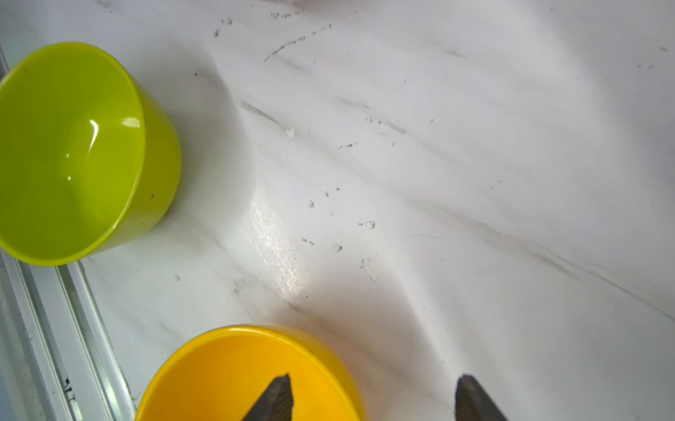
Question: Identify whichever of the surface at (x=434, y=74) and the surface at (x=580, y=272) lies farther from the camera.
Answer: the surface at (x=434, y=74)

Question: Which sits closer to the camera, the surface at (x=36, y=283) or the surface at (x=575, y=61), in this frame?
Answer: the surface at (x=575, y=61)

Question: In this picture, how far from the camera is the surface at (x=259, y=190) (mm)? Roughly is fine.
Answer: 211 millimetres

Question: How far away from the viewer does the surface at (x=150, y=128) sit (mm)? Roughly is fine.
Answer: 181 millimetres

